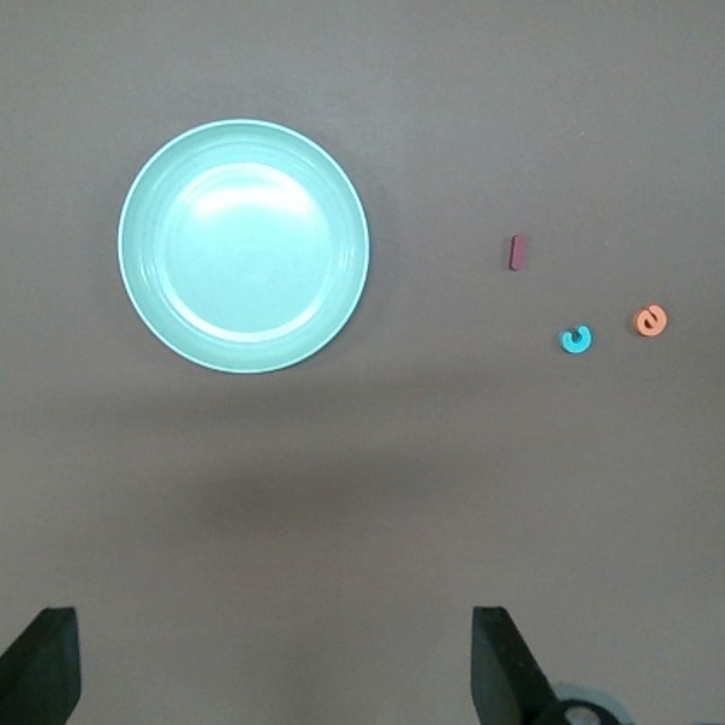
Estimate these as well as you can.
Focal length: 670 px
Input: For the next grasp on the plate at pixel <243, 225>, shift left or shift right?
Output: left
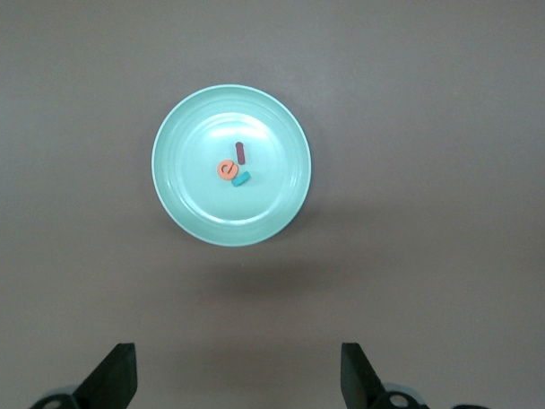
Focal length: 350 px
Input: For the next grasp on the plate at pixel <198, 136>, shift left or shift right?
Output: left
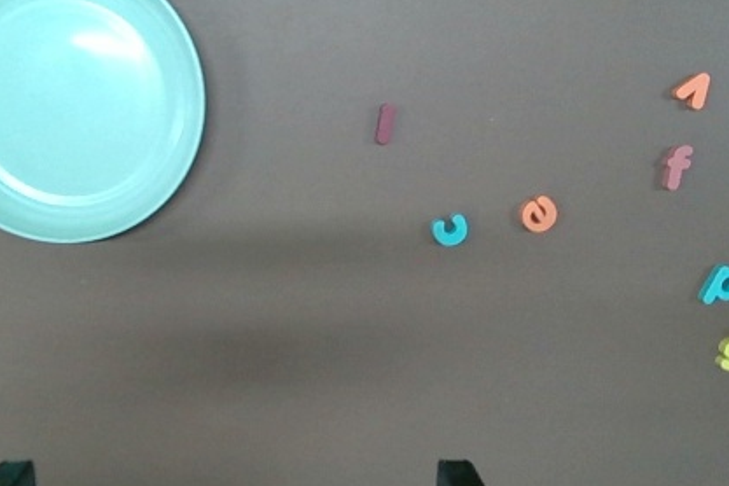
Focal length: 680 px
Input: For the next grasp on the plate at pixel <60, 98>, shift left or shift right?
Output: left
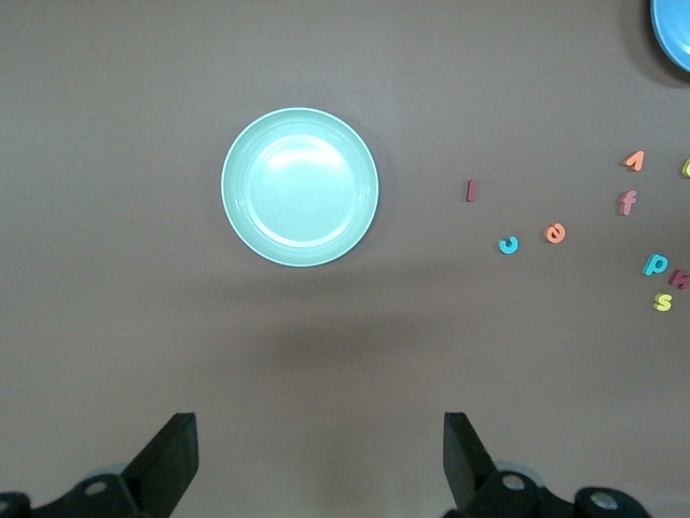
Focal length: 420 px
Input: For the next grasp on the plate at pixel <298, 178>, shift left or shift right?
Output: left
